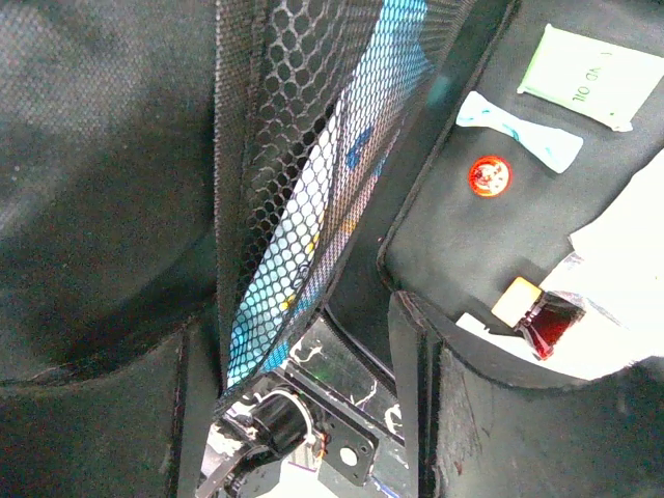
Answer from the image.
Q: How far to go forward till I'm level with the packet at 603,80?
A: 11.4 centimetres
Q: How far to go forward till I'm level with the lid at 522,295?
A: 5.0 centimetres
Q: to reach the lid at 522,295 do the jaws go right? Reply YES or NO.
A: YES
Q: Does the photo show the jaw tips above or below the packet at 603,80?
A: below
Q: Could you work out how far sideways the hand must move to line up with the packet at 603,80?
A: right by 14.8 centimetres
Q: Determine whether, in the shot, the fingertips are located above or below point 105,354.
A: above
